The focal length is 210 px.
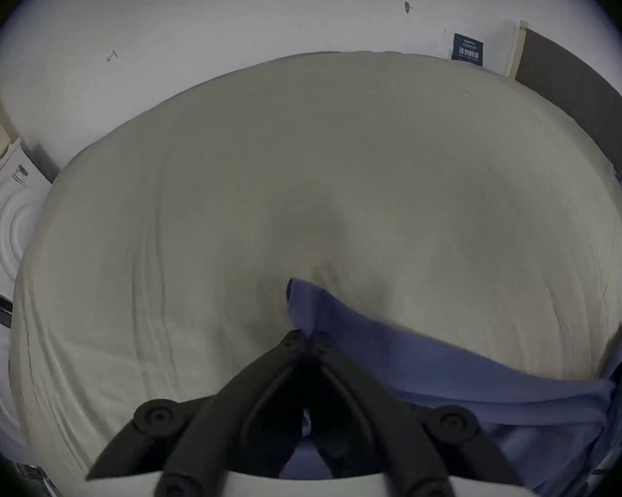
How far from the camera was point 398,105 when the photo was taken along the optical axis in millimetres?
221

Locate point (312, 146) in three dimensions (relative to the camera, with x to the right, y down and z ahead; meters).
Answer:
(0.002, -0.097, 0.186)

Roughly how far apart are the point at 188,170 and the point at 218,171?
45 millimetres

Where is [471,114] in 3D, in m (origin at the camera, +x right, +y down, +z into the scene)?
(0.242, -0.200, 0.212)

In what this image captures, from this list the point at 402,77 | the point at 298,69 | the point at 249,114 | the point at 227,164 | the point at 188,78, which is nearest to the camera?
the point at 227,164

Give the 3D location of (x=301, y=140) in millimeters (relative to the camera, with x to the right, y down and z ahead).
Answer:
(-9, -108, 193)

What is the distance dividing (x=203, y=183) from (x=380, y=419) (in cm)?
21.7

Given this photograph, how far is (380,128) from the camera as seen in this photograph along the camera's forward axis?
0.635 ft

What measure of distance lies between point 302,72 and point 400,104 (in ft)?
0.802

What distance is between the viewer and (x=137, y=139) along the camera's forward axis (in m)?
0.308

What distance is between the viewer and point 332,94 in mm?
249

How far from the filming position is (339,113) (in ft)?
0.710

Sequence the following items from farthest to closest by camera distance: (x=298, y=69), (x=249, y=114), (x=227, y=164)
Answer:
(x=298, y=69) > (x=249, y=114) > (x=227, y=164)

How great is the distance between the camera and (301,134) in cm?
19.8

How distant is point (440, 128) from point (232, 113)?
11.06 inches

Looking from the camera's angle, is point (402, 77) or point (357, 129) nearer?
point (357, 129)

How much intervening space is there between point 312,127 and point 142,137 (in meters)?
0.376

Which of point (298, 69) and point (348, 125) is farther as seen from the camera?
point (298, 69)

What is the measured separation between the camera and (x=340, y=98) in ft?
0.787

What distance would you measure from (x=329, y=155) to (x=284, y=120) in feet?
0.303

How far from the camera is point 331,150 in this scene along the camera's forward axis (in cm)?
18.0

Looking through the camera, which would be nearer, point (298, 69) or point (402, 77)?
point (402, 77)

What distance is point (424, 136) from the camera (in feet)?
0.611
